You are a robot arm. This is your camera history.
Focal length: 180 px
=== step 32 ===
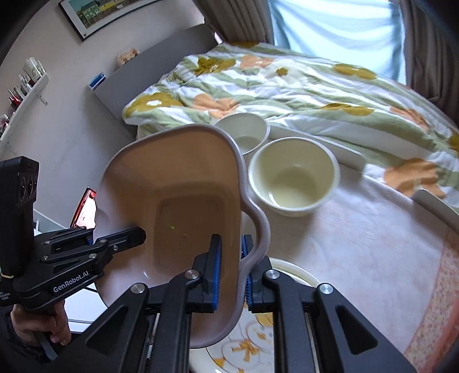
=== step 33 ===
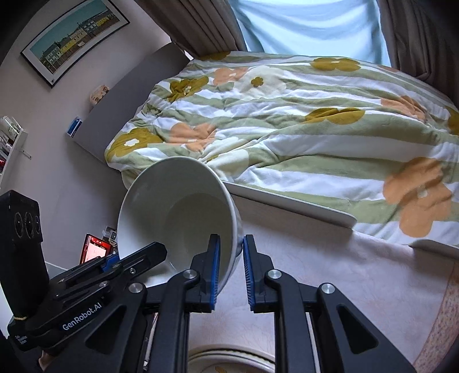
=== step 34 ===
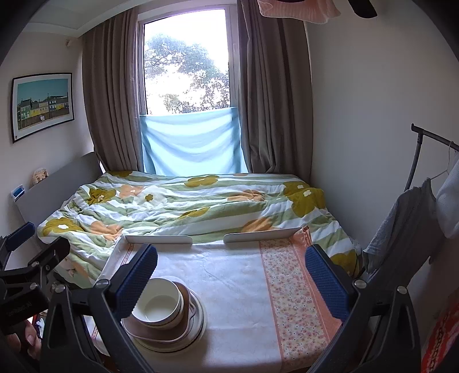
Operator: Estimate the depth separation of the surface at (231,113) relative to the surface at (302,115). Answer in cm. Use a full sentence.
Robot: The distance from the camera to the surface at (231,113) exceeds that to the surface at (302,115) by 23.8 cm.
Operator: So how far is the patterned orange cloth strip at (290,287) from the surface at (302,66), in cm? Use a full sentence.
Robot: Going straight from the patterned orange cloth strip at (290,287) to the surface at (302,66) covers 152.1 cm.
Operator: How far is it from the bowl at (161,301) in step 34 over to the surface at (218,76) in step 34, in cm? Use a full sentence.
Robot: A string stretched from the bowl at (161,301) in step 34 to the surface at (218,76) in step 34 would measure 167.8 cm.
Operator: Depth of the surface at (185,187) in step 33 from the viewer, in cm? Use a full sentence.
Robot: The depth of the surface at (185,187) in step 33 is 15.0 cm.
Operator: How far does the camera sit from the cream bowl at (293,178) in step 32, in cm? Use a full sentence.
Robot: In camera coordinates, the cream bowl at (293,178) in step 32 has a depth of 24.7 cm.
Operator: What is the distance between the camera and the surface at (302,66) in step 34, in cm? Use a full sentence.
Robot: The surface at (302,66) in step 34 has a depth from the camera of 106.7 cm.
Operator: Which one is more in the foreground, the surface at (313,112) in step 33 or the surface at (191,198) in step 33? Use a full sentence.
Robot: Depth-wise, of the surface at (313,112) in step 33 and the surface at (191,198) in step 33, the nearer is the surface at (191,198) in step 33.
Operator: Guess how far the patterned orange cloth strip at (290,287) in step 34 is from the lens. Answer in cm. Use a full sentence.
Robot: The z-distance from the camera to the patterned orange cloth strip at (290,287) in step 34 is 38.8 cm.
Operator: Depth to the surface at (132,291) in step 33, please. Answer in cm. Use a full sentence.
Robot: The depth of the surface at (132,291) in step 33 is 6.1 cm.
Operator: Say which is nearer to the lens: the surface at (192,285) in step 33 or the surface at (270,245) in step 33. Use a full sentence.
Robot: Of the surface at (192,285) in step 33 and the surface at (270,245) in step 33, the camera is closer to the surface at (192,285) in step 33.
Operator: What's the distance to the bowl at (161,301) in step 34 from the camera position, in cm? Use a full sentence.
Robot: Seen from the camera, the bowl at (161,301) in step 34 lies at a depth of 30.6 cm.
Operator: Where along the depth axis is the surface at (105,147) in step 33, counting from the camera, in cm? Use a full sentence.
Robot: The camera's distance to the surface at (105,147) in step 33 comes out to 83.0 cm.
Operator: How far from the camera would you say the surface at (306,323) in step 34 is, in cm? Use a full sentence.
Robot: Seen from the camera, the surface at (306,323) in step 34 lies at a depth of 28.9 cm.
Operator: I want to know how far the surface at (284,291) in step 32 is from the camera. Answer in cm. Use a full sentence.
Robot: The scene depth at the surface at (284,291) in step 32 is 6.4 cm.
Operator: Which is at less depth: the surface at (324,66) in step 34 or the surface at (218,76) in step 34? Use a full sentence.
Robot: The nearer to the camera, of the surface at (324,66) in step 34 and the surface at (218,76) in step 34, is the surface at (324,66) in step 34.
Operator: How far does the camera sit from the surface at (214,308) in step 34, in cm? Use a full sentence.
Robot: The z-distance from the camera to the surface at (214,308) in step 34 is 35.0 cm.
